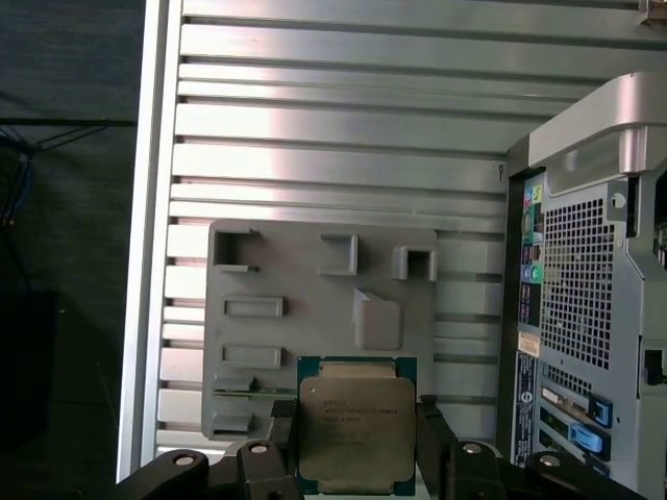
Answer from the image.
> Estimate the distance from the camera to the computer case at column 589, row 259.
28.6cm
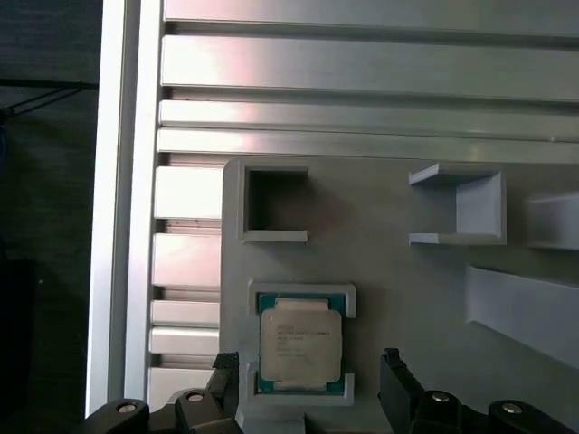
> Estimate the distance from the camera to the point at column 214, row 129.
21.5cm
